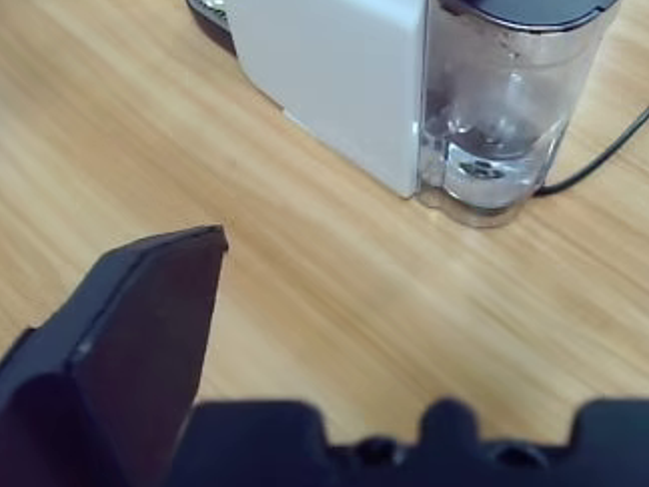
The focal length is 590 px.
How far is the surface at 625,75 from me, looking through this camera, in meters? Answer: Roughly 0.469 m.
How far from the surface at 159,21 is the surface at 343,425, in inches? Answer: Estimated: 14.9 in.
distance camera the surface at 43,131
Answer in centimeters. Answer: 47.3 cm or so.
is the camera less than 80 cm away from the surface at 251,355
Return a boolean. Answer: True
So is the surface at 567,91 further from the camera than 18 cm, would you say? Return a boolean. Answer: True
